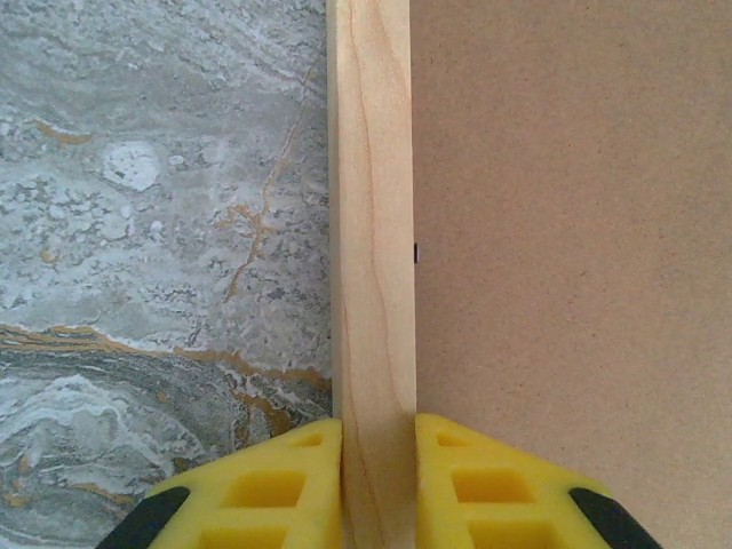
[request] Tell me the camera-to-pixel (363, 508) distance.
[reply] 9cm
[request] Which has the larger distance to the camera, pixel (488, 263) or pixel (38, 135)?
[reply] pixel (488, 263)
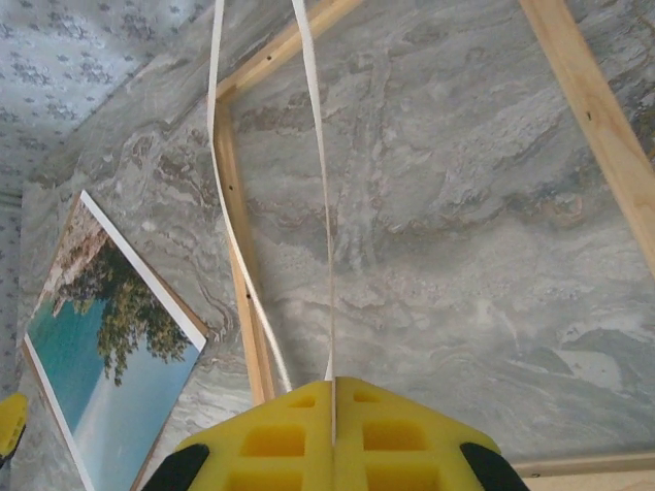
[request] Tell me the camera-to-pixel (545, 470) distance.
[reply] 24cm
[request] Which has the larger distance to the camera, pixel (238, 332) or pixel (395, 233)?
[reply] pixel (238, 332)
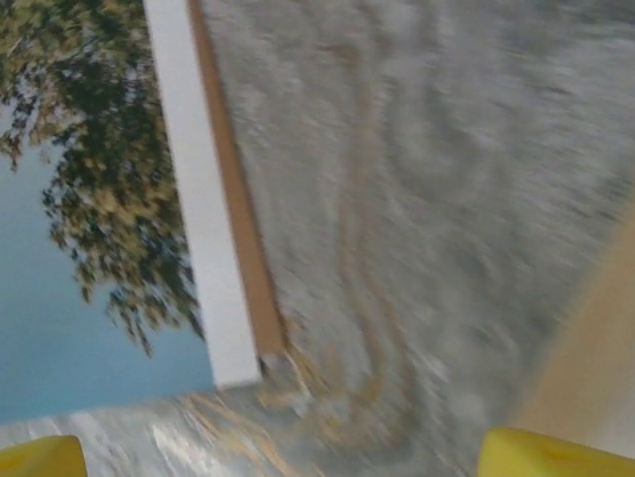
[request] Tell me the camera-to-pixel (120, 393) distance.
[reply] 18cm
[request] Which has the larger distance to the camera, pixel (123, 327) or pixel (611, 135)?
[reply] pixel (123, 327)
